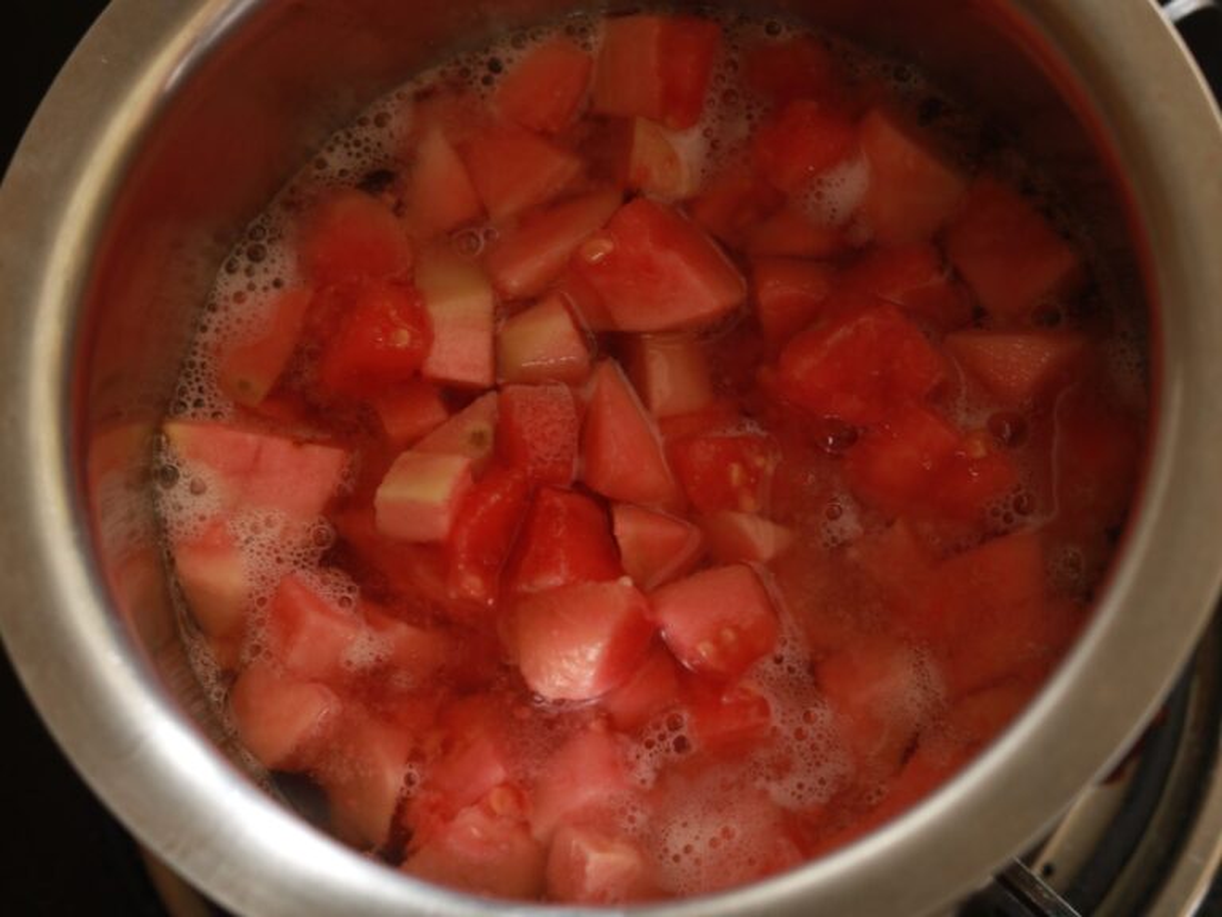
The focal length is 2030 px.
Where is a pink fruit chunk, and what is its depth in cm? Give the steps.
Position in the image: (260, 467)
Edges: (166, 435), (338, 489)
Size in pixels = sqrt((338 - 166)^2 + (489 - 435)^2) = 180 px
Real size: about 3.0 cm
Depth = focal length * real size / size in pixels = 2030 * 3.0 / 180 = 33.8 cm
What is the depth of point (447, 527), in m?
0.329
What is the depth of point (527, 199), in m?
0.349
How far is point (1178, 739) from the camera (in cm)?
33.5
